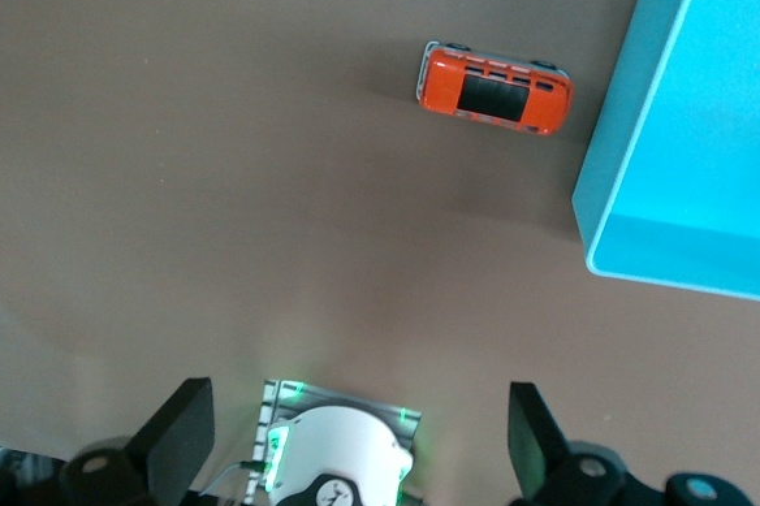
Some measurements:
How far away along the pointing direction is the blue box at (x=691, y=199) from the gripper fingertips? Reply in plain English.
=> Counting only the direction the gripper points, the blue box at (x=691, y=199) is ahead of the jaw tips by 0.302 metres.
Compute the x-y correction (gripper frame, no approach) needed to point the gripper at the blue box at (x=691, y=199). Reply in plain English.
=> To center the blue box at (x=691, y=199) on the tool axis, the gripper moves 0.284 metres to the right and 0.036 metres up.
